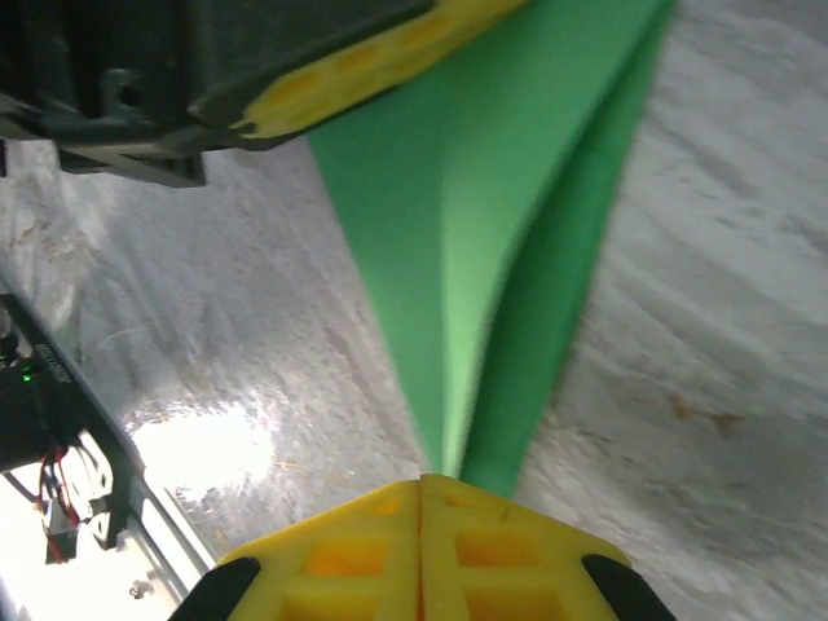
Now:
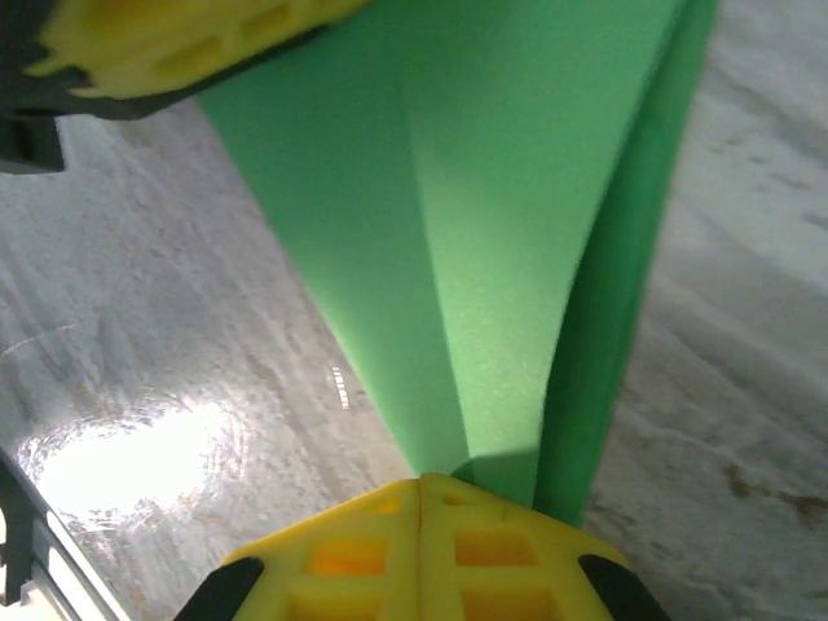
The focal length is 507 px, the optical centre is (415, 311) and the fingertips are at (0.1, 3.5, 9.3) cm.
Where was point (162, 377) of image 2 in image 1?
[254, 348]
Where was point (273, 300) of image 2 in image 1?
[347, 284]
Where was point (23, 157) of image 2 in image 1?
[187, 175]
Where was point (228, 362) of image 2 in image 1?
[309, 334]
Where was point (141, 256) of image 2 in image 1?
[243, 252]
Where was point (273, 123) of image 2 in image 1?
[355, 152]
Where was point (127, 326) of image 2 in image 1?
[227, 308]
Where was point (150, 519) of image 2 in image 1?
[235, 468]
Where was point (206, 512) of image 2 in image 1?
[283, 459]
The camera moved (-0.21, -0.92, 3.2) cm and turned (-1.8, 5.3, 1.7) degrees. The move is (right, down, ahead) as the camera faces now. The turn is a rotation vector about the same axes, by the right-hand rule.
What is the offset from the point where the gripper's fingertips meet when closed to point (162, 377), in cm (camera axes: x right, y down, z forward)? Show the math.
Match in image 1: (254, 348)
Lens distortion: small
With the camera's turn undone = (254, 348) rotated by (1.8, -5.3, -1.7) degrees = (202, 339)
Parallax in x = 202 - 162 = 40 px
Pixels from centre = 202 - 415 = -213 px
Depth = (focal length * move right - pixels from centre * move ahead) / parallax = (507 * (-0.21) - (-213) * 3.2) / 40 = (-106.47 - (-681.6)) / 40 = 575.13 / 40 = 14.4 cm
Right of the camera = (x - centre x) * depth / focal length = (162 - 415) * 14.4 / 507 = -7.2 cm
Down from the camera = (y - centre y) * depth / focal length = (377 - 311) * 14.4 / 507 = 1.9 cm
From the fingertips = (right, down, depth) - fingertips = (-7.2, 1.9, 14.4) - (0.1, 3.5, 9.3) = (-7.3, -1.6, 5.1) cm
Between the fingers? no
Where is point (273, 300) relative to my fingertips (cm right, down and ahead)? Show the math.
Match in image 1: (347, 284)
Lens distortion: small
With the camera's turn undone = (347, 284) rotated by (1.8, -5.3, -1.7) degrees = (297, 270)
Parallax in y = 270 - 300 = -30 px
Pixels from centre = 270 - 311 = -41 px
Depth = (focal length * move down - pixels from centre * move ahead) / parallax = (507 * (-0.92) - (-41) * 3.2) / (-30) = (-466.44 - (-131.2)) / (-30) = -335.24 / (-30) = 11.2 cm
Right of the camera = (x - centre x) * depth / focal length = (273 - 415) * 11.2 / 507 = -3.1 cm
Down from the camera = (y - centre y) * depth / focal length = (300 - 311) * 11.2 / 507 = -0.2 cm
From the fingertips = (right, down, depth) - fingertips = (-3.1, -0.2, 11.2) - (0.1, 3.5, 9.3) = (-3.2, -3.7, 1.9) cm
Between the fingers? no
